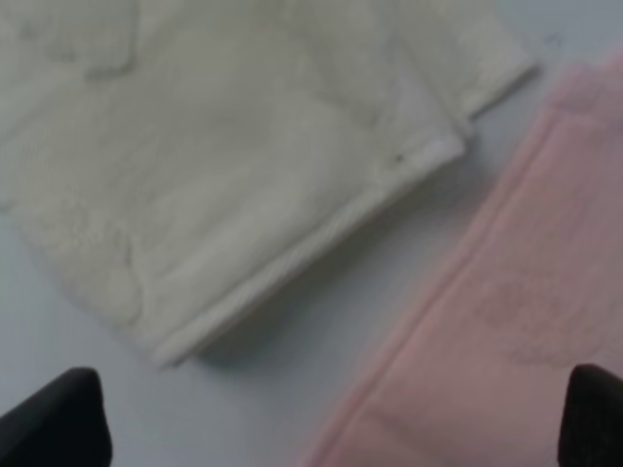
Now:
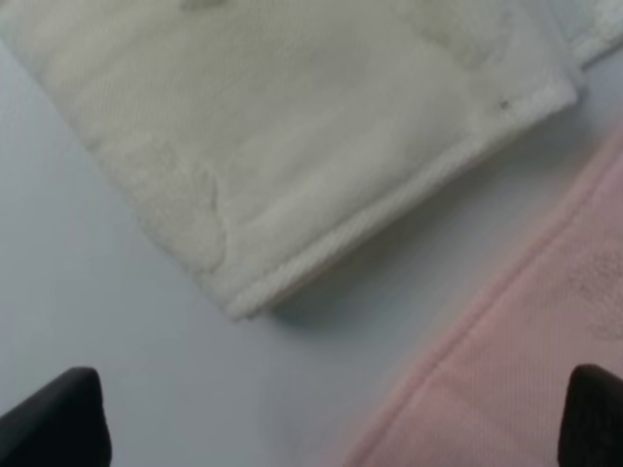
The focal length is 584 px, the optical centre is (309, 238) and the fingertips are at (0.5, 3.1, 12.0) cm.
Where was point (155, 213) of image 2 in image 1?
[70, 272]
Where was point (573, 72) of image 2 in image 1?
[462, 124]
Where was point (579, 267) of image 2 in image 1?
[485, 298]
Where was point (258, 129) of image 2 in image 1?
[169, 189]
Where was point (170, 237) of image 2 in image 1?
[87, 294]
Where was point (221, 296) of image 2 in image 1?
[143, 346]
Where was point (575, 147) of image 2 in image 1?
[471, 190]
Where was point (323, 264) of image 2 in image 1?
[242, 311]
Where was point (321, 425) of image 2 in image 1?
out of view
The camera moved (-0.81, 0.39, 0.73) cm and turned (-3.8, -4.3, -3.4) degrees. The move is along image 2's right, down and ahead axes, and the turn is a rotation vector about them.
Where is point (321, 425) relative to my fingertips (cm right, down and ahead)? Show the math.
Same point in image 1: out of view, so can't triangulate
Depth ≈ 17.3 cm
Right of the camera = (x − centre x) × depth / focal length = (321 − 309) × 17.3 / 584 = 0.4 cm
Down from the camera = (y − centre y) × depth / focal length = (425 − 238) × 17.3 / 584 = 5.5 cm
Offset = (right, down, depth) − fingertips = (0.4, 5.5, 17.3) − (0.5, 3.1, 12.0) = (-0.1, 2.4, 5.3) cm
Between the fingers? no
